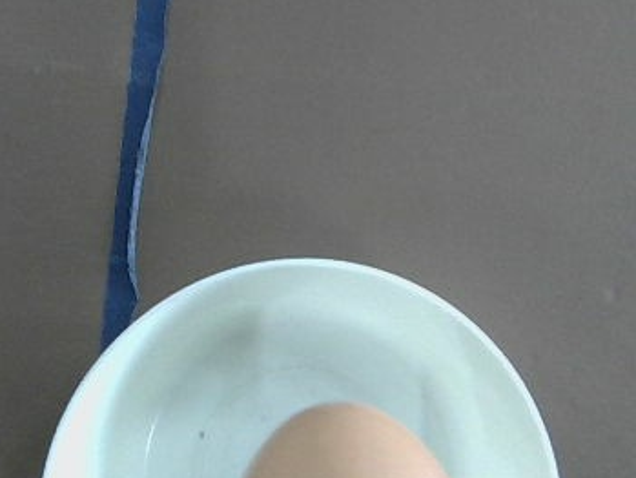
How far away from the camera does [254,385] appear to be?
0.238 metres

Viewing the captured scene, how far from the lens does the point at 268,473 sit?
18.5cm

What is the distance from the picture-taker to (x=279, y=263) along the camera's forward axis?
0.677ft

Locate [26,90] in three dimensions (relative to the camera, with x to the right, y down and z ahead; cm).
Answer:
(-8.8, -4.5, 25.0)

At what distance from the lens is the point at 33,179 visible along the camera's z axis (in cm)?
24.9

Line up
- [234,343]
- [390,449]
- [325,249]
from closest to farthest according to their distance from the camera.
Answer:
1. [390,449]
2. [234,343]
3. [325,249]

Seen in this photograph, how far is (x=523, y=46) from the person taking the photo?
0.255 m

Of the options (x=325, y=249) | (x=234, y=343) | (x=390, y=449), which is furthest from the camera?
(x=325, y=249)

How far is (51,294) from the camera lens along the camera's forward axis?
0.816 ft

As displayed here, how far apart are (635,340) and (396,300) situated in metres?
0.083

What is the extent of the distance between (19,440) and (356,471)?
11.8cm

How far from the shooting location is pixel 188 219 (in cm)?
25.0

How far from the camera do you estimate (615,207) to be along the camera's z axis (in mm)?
254

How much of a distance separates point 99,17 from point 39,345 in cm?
9.9

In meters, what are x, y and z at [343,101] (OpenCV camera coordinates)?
(0.008, -0.041, 0.253)

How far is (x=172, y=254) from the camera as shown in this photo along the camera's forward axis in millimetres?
250

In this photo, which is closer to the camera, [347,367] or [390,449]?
[390,449]

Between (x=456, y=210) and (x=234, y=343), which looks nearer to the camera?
(x=234, y=343)

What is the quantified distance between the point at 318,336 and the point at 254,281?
0.107 ft

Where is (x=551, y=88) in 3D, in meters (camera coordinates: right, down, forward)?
(0.070, -0.045, 0.254)

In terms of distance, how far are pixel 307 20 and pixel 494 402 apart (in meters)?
0.122

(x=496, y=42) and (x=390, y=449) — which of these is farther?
(x=496, y=42)
